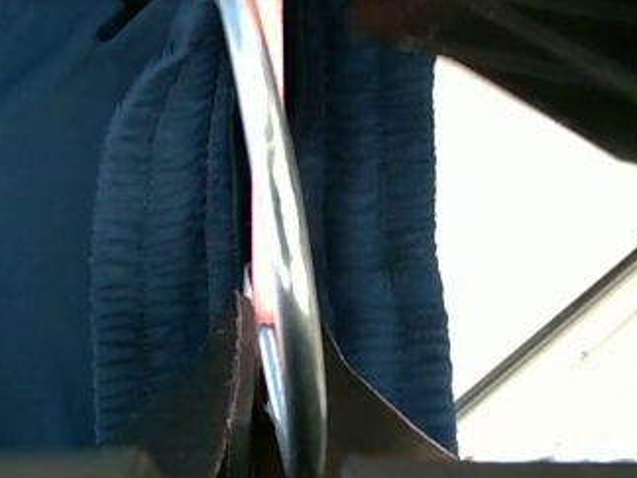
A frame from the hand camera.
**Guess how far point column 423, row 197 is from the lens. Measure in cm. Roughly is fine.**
~20 centimeters.

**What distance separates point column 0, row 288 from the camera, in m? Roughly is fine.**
~0.39 meters.

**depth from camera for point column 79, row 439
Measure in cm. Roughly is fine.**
~38 centimeters.

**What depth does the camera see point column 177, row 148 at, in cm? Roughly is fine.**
~19 centimeters.

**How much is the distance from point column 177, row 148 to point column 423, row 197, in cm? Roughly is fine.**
~6 centimeters.

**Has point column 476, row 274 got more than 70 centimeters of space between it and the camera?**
Nope.

